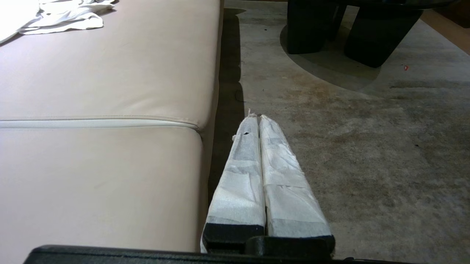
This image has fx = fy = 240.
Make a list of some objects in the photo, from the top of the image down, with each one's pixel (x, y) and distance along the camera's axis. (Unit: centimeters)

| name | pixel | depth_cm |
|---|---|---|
| black round table | [379, 26] | 122.9 |
| beige leather sofa | [106, 132] | 39.5 |
| gray rug | [383, 151] | 95.0 |

